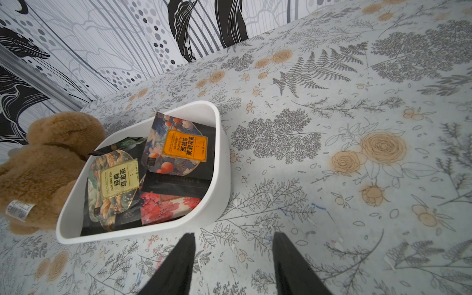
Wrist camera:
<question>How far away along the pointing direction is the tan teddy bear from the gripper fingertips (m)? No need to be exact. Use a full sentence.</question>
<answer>The forward offset of the tan teddy bear from the gripper's fingertips along the approach axis is 0.15m.</answer>
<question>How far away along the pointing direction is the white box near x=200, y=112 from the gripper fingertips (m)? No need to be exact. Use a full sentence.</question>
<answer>The forward offset of the white box from the gripper's fingertips along the approach axis is 0.18m.</answer>
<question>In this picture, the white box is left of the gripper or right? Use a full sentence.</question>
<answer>In the photo, the white box is found to the left of the gripper.</answer>
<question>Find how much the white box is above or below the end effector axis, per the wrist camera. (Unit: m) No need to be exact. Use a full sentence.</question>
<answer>The vertical component of the white box's offset from the gripper axis, in the wrist image, is 0.02m up.</answer>
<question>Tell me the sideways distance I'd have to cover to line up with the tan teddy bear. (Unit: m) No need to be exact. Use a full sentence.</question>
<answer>Laterally, the tan teddy bear lies away from the gripper tips by 0.31m to the left.</answer>
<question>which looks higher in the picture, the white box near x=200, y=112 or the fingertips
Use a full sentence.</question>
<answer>The white box near x=200, y=112 is higher in the picture.</answer>
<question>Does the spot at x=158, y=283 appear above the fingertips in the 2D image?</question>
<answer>No.</answer>
